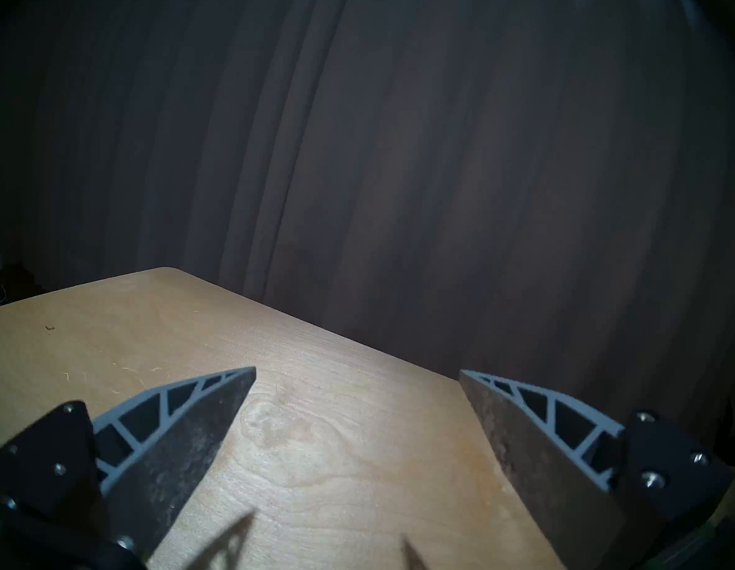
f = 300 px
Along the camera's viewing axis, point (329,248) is ninety-three centimetres out.
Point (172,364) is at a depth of twenty-three centimetres.
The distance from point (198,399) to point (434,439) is twenty-three centimetres.
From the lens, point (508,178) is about eighty-one centimetres away.
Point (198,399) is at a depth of eight centimetres.
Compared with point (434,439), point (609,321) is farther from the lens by fifty centimetres.
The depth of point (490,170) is eighty-one centimetres.
